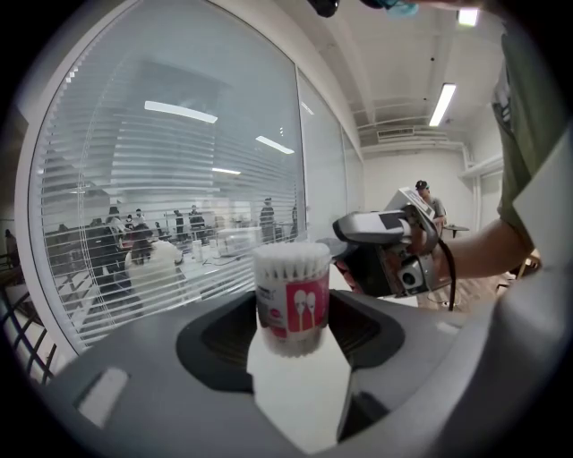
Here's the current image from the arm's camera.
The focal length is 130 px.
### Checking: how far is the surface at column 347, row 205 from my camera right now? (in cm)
162.8 cm

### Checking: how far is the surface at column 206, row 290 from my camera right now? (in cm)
36.8 cm

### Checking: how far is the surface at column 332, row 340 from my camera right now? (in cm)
33.5 cm

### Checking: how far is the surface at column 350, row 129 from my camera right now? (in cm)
198.4 cm

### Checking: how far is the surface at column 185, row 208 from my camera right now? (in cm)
32.4 cm

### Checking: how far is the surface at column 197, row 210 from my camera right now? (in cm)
35.1 cm

